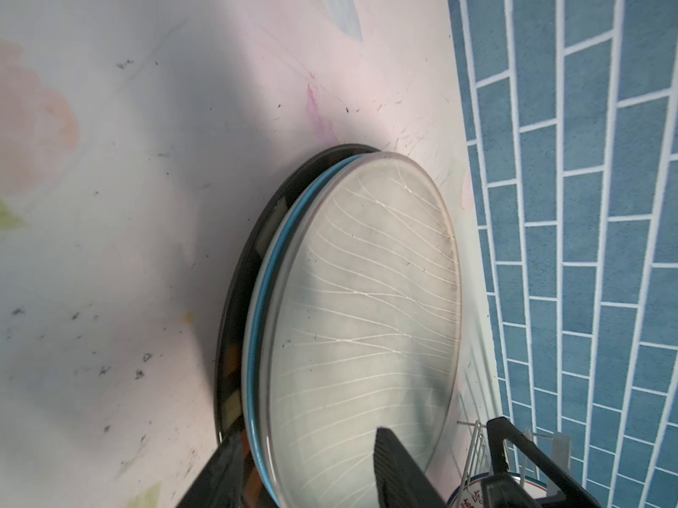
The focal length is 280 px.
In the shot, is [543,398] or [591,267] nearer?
[591,267]

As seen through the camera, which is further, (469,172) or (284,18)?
(469,172)

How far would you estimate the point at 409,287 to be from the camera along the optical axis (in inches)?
8.85

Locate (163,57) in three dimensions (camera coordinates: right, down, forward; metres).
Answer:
(-0.070, -0.072, 0.111)

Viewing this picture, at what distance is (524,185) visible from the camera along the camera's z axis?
1.377 feet

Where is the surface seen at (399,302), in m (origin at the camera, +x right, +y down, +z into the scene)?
(0.043, 0.035, 0.215)

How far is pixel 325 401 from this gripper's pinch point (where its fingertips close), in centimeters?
7.1

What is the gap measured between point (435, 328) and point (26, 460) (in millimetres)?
258

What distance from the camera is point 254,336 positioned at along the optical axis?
103 mm

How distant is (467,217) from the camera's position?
0.415m

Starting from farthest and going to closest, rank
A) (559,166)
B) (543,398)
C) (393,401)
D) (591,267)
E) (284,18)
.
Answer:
(543,398) > (591,267) > (559,166) > (393,401) > (284,18)

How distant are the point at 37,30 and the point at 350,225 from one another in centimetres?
14.0

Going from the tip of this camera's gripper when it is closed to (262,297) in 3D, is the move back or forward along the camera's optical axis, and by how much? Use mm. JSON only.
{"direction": "forward", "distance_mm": 18}

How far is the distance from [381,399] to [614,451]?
65.7cm

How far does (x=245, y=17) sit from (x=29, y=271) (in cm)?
13.7

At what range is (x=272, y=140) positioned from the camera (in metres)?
0.152

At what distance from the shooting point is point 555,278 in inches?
18.18

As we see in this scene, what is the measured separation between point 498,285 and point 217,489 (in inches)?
21.38

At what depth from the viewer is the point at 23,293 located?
7.7 cm

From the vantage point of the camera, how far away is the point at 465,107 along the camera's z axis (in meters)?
0.409

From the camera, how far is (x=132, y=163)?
0.101 m

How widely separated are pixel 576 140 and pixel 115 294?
18.31 inches

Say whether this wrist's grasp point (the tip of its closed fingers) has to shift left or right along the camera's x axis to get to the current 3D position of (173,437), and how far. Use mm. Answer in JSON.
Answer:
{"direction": "left", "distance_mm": 59}

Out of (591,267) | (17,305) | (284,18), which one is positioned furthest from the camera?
(591,267)

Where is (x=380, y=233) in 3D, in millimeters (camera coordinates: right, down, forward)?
(26, -12, 192)

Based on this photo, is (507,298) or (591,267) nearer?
(591,267)

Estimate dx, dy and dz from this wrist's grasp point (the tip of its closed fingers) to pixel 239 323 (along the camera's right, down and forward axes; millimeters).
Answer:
(-28, -33, 17)
